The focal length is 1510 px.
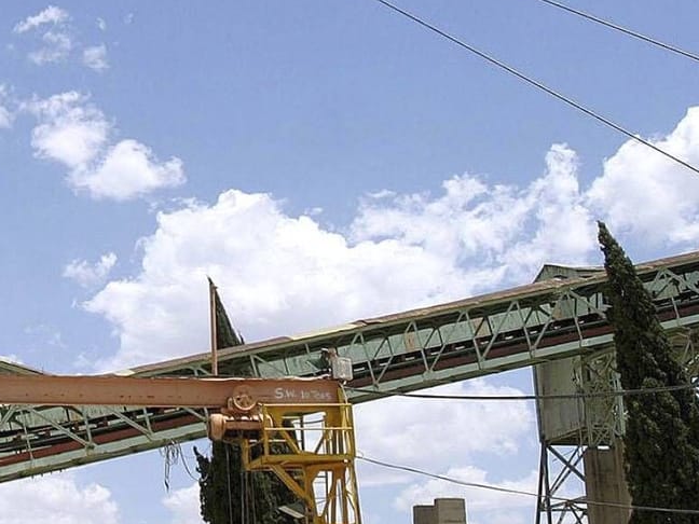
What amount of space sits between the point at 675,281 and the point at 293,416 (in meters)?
20.2

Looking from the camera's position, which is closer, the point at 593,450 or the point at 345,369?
the point at 345,369

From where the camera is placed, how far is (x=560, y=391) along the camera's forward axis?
46009mm

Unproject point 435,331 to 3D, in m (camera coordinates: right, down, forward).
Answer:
(2.18, 1.83, 40.67)

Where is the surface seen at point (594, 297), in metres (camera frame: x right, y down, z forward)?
(6.33, 0.92, 41.42)

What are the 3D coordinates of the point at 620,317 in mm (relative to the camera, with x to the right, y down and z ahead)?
(5915, 1231, 35103)

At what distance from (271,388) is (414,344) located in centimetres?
1768

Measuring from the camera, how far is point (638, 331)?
3475 cm

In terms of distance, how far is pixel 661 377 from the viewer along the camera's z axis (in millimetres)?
34487

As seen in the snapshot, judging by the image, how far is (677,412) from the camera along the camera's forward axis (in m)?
34.0

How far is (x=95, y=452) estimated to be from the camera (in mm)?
39497

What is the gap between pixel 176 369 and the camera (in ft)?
128

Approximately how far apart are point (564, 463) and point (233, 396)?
2471cm

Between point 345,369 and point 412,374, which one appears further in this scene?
point 412,374

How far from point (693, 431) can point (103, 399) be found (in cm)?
1609

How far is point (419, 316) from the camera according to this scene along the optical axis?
39794 millimetres

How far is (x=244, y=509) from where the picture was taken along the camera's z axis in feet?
133

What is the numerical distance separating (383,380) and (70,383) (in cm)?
1898

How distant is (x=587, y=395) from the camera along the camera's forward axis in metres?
40.3

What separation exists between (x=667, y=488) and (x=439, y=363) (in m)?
8.83
